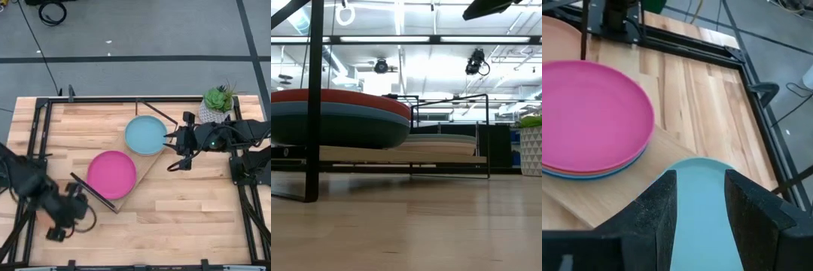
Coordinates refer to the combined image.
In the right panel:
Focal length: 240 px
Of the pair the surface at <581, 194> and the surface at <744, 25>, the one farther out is the surface at <744, 25>.
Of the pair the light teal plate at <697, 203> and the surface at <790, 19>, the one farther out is the surface at <790, 19>.
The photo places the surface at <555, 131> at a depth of 328 mm.
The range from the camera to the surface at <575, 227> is 331 mm.
